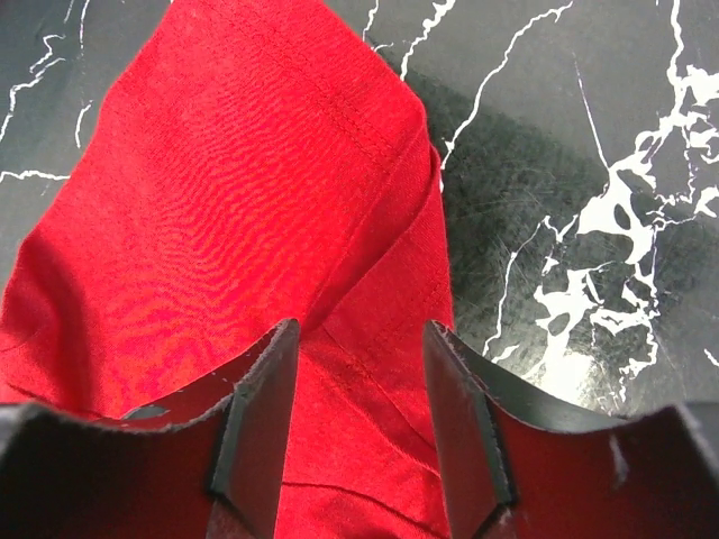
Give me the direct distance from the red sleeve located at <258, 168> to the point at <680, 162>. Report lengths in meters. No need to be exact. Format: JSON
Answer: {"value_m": 0.14}
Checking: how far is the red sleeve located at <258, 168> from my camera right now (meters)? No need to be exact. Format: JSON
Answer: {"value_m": 0.15}
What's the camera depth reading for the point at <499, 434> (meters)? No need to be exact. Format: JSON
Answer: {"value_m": 0.07}
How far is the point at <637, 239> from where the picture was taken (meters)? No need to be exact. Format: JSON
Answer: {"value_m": 0.15}
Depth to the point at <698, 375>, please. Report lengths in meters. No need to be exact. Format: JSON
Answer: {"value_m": 0.16}
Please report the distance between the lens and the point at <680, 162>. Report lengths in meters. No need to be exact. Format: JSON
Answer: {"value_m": 0.15}
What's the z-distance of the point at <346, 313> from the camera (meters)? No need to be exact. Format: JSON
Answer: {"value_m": 0.16}
